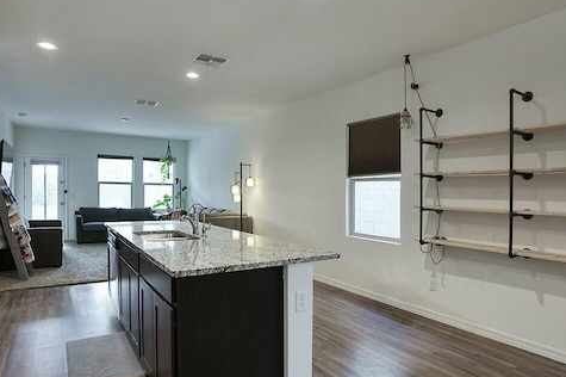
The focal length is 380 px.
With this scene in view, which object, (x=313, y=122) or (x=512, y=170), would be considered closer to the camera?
(x=512, y=170)

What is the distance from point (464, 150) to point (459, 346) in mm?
1704

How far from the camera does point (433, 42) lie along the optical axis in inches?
137

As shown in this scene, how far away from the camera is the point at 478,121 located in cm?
335

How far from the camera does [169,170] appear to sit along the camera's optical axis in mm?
10390

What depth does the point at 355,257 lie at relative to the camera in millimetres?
4648

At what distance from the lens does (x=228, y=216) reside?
7028mm

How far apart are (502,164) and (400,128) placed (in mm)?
1148

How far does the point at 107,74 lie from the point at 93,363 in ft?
10.8

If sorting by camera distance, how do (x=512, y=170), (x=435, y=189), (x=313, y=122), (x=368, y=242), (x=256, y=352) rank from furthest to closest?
(x=313, y=122) → (x=368, y=242) → (x=435, y=189) → (x=512, y=170) → (x=256, y=352)

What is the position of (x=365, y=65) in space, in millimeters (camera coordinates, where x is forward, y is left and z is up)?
(4114, -885, 1317)

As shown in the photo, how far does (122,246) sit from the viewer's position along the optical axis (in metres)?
3.24

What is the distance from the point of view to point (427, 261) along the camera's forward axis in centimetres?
377

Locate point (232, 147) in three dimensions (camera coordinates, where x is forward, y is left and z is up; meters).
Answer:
(7.92, 1.02, 0.84)

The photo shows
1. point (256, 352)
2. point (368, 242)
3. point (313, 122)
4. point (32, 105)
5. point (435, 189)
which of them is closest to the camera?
point (256, 352)

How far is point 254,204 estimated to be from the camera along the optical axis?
700 cm

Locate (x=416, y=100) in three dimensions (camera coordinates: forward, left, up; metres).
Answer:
(3.92, -1.38, 0.90)

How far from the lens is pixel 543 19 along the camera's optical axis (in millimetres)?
2916

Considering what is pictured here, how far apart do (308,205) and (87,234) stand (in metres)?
5.59

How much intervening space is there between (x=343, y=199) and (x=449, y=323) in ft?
6.28

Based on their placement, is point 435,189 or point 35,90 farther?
point 35,90

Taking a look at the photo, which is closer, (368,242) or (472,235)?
(472,235)

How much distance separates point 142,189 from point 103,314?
6609 millimetres
